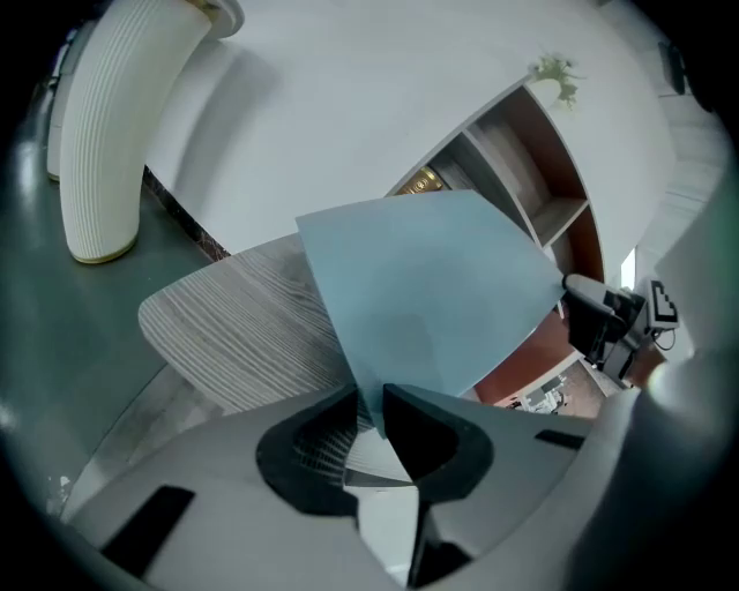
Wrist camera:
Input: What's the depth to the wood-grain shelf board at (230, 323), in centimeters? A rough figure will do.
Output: 10 centimeters
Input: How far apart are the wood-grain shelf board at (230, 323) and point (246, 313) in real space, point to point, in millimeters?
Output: 17 millimeters
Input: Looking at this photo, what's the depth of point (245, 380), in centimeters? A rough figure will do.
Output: 9 centimeters
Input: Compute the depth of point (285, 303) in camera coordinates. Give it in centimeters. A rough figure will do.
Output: 16 centimeters
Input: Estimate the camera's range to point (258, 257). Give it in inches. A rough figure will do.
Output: 6 inches
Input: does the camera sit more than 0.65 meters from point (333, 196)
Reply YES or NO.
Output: NO
